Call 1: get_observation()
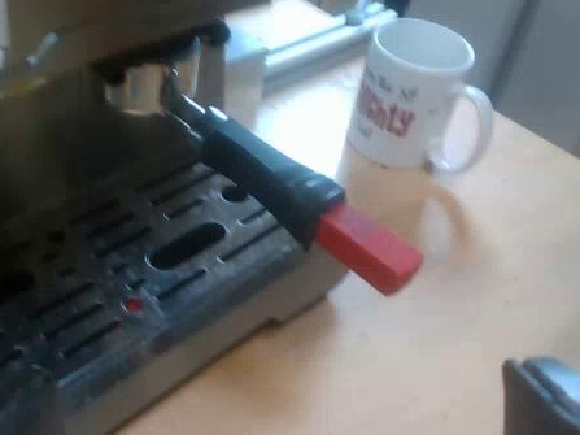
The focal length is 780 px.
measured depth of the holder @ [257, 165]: 14.4 inches
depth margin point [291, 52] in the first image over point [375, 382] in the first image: 9.8 inches
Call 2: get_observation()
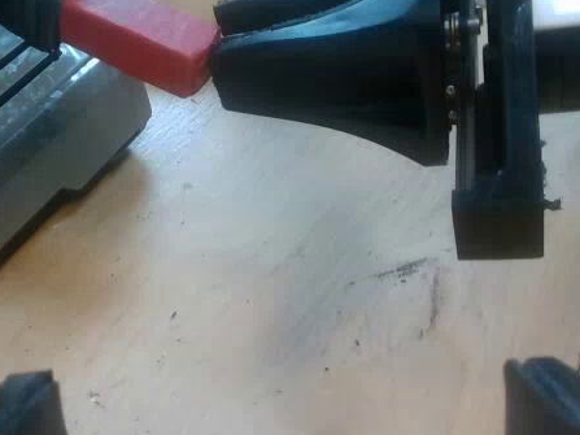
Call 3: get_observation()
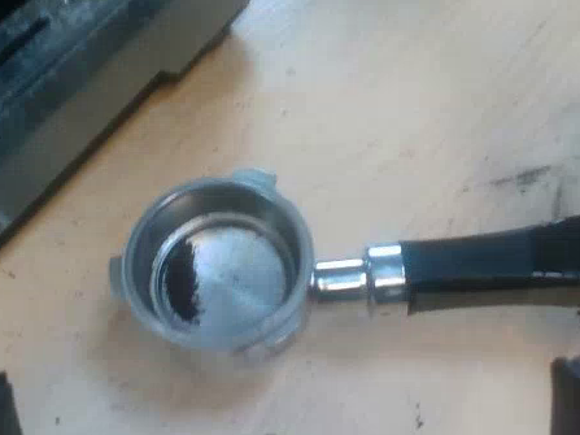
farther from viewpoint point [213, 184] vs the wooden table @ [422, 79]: the wooden table @ [422, 79]
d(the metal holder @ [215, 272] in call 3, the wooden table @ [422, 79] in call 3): 6.3 inches
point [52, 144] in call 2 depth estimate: 13.8 inches
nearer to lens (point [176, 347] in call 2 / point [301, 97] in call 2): point [301, 97] in call 2
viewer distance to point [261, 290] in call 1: 17.9 inches
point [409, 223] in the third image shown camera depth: 13.6 inches
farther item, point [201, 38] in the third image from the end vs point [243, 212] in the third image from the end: point [243, 212] in the third image from the end
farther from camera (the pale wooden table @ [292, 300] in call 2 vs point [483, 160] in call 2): the pale wooden table @ [292, 300] in call 2
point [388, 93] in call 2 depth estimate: 8.5 inches
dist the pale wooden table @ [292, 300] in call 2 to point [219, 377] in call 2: 2.2 inches
